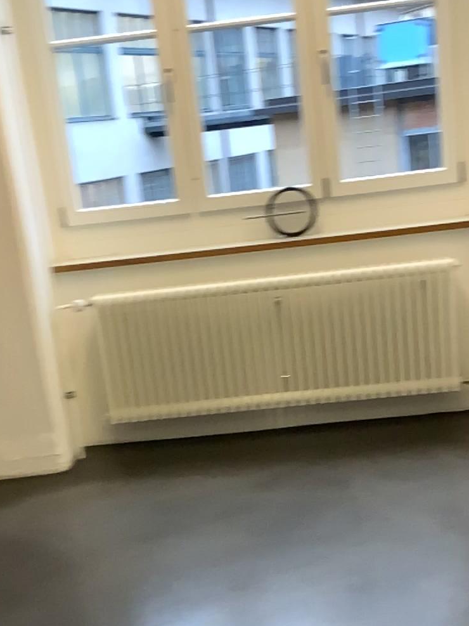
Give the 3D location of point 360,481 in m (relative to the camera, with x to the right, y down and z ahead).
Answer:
(0.50, 0.67, 3.97)

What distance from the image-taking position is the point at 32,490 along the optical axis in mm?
4336

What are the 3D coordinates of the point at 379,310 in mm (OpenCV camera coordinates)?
(652, -12, 4560)

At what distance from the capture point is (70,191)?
478 centimetres

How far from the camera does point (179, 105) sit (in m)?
4.67

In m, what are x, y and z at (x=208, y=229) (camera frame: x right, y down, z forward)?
(-0.12, -0.39, 4.77)

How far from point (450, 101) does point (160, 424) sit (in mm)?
1948

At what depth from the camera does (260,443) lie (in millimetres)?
4592

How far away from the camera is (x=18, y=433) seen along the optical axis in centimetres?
450

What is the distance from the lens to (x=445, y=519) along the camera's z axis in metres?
3.49

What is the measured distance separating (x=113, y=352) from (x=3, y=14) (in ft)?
4.97

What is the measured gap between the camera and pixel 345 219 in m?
4.67

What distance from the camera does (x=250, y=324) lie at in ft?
15.0

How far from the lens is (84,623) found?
3011 mm
